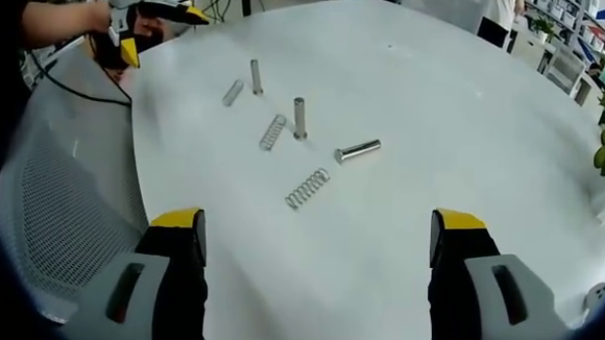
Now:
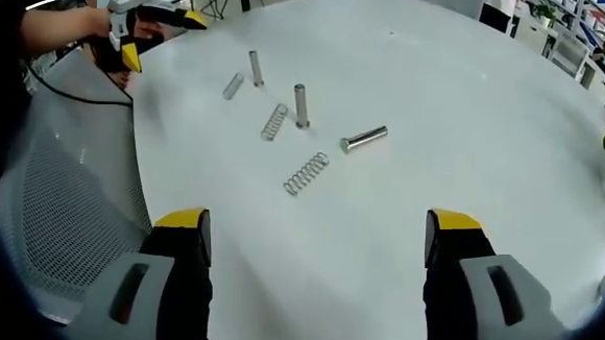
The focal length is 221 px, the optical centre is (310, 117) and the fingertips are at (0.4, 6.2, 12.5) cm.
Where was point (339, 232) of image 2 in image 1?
[334, 244]
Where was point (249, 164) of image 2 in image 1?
[248, 173]
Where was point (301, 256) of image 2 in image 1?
[297, 267]
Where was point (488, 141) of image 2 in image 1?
[480, 157]
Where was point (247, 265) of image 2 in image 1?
[242, 273]
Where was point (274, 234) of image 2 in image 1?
[271, 244]
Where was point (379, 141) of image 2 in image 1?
[373, 153]
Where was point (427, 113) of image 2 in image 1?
[420, 126]
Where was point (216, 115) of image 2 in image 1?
[215, 121]
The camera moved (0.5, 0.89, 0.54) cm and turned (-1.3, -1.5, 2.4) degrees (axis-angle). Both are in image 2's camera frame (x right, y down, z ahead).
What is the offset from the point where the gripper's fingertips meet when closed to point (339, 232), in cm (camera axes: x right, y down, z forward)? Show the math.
Same point in image 1: (334, 244)
Lens distortion: too large to triangulate
Estimated depth ≈ 17.2 cm
Right of the camera ≈ 2.5 cm
Down from the camera ≈ 9.9 cm
Offset = (right, down, depth) − fingertips = (2.5, 9.9, 17.2) − (0.4, 6.2, 12.5) = (2.1, 3.7, 4.7) cm
Between the fingers? no
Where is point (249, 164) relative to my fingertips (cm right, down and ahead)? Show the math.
Same point in image 1: (248, 173)
Lens distortion: small
With the camera's turn undone = (248, 173) rotated by (1.3, 1.5, -2.4) degrees = (257, 170)
Parallax in x = 257 − 249 = 8 px, too small to triangulate
Estimated depth ≈ 23.0 cm
Right of the camera ≈ -6.6 cm
Down from the camera ≈ 5.1 cm
Offset = (right, down, depth) − fingertips = (-6.6, 5.1, 23.0) − (0.4, 6.2, 12.5) = (-7.0, -1.1, 10.5) cm
Between the fingers? no
